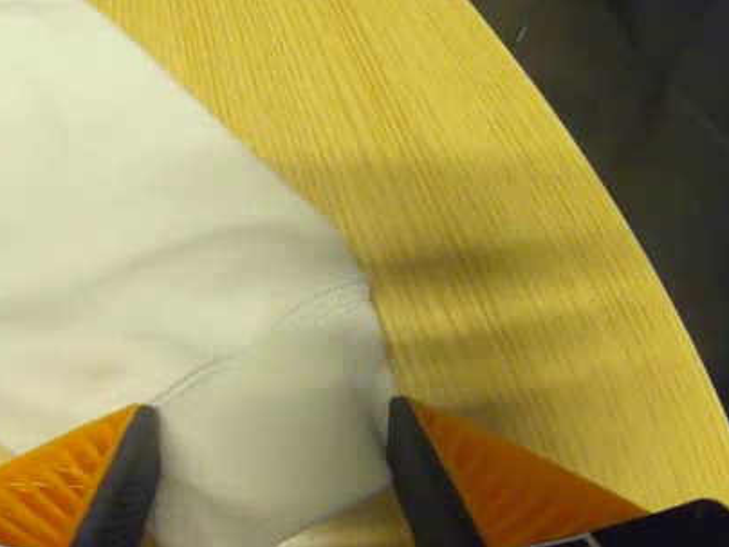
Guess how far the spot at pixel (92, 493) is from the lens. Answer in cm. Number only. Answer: 10.2
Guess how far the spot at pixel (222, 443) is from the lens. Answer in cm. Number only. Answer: 14.8
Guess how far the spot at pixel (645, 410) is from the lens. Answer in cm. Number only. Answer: 17.2
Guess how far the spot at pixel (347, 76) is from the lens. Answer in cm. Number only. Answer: 22.2
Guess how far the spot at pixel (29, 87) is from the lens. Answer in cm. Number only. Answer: 19.4
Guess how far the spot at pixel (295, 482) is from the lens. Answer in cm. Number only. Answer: 14.6
